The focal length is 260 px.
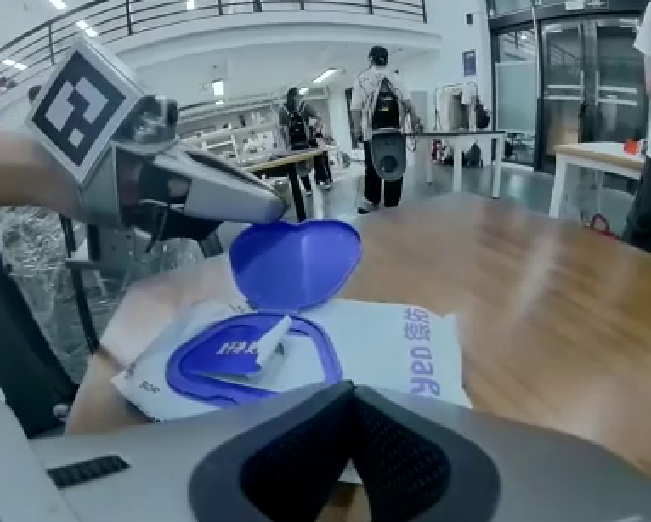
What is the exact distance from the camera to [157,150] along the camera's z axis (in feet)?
0.557

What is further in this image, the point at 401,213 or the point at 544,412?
the point at 401,213

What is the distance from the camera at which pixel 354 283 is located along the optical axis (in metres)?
0.255

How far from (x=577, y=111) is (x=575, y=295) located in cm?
412.8

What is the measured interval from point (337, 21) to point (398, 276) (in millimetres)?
4238

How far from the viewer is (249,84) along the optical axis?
4.049 metres

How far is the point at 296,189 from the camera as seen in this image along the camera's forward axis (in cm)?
195.2

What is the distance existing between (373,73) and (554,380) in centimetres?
238.2

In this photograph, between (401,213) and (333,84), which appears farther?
(333,84)

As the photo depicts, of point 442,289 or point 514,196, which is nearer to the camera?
point 442,289

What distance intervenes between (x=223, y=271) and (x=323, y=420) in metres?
0.294

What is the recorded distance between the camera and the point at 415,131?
212.1 centimetres

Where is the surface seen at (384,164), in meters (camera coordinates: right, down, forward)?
(0.500, -0.838, 2.081)

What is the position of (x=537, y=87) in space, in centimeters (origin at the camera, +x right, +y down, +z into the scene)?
(291.1, -248.0, 245.1)

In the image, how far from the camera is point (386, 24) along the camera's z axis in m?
2.962

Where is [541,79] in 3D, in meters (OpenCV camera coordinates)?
(2.933, -2.585, 2.367)

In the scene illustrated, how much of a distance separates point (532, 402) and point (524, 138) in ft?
14.801

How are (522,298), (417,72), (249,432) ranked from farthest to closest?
1. (417,72)
2. (522,298)
3. (249,432)

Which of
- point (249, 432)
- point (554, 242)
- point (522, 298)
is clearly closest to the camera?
point (249, 432)

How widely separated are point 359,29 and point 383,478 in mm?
4611

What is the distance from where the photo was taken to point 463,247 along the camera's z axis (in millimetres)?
276

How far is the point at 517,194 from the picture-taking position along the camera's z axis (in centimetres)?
228.7

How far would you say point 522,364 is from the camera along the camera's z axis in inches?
5.21
